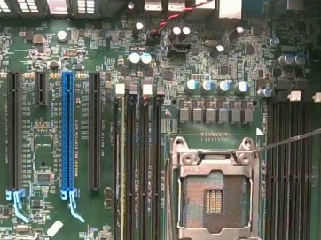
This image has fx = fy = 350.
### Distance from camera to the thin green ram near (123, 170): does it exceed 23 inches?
no

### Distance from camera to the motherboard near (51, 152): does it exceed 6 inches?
yes

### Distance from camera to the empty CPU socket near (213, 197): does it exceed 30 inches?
no

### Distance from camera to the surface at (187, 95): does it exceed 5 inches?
yes

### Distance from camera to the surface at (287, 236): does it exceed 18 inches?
no

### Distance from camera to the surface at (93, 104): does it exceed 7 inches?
yes

